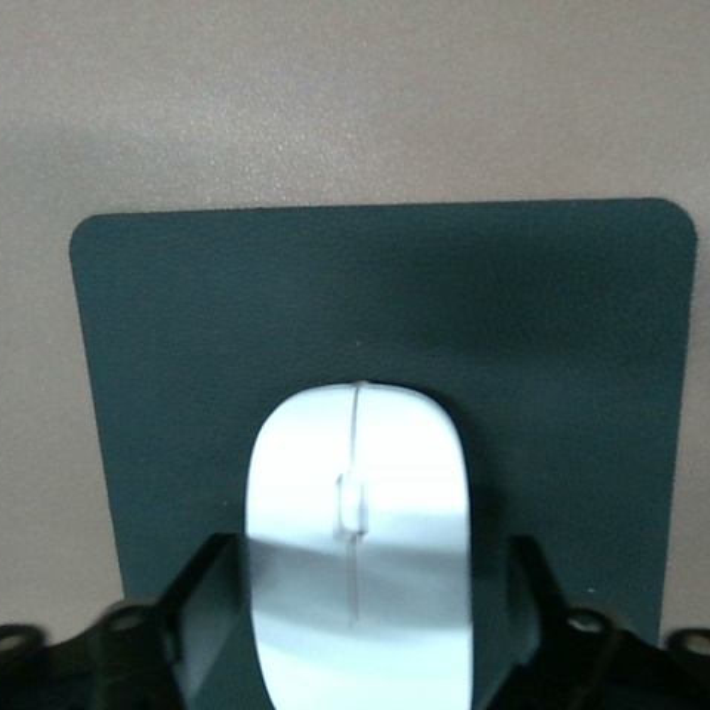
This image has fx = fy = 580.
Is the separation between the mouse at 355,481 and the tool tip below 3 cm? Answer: No
